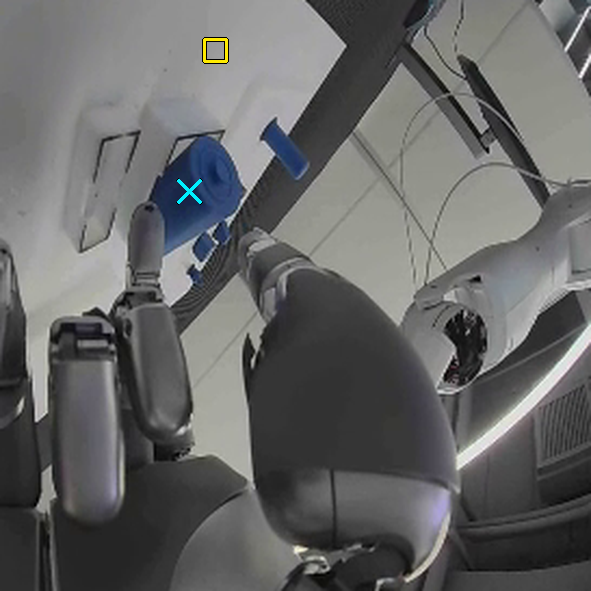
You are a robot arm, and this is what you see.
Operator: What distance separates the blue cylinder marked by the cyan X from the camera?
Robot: Approximately 11.8 cm
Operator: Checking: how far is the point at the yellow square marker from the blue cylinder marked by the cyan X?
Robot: Approximately 5.9 cm
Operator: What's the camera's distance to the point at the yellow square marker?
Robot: Approximately 11.7 cm
